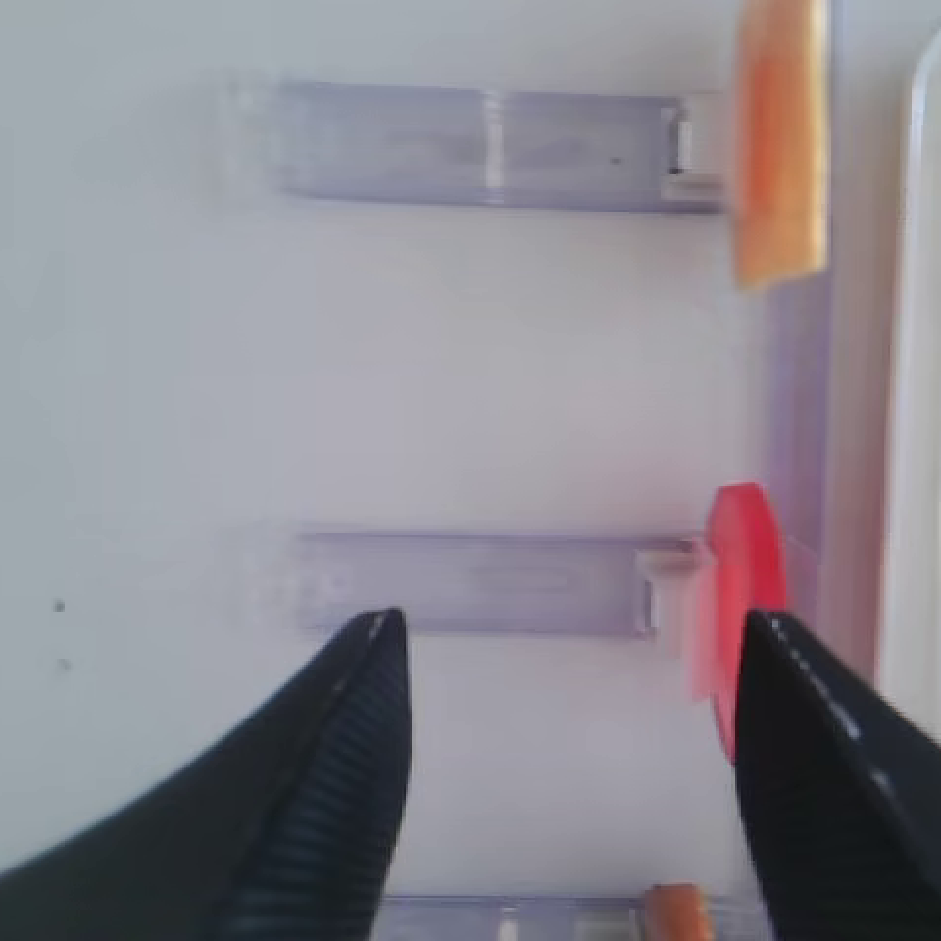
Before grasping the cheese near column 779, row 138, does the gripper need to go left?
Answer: No
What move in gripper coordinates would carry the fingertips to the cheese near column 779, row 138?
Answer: 5.1 cm to the right / 5.1 cm up / 13.7 cm forward
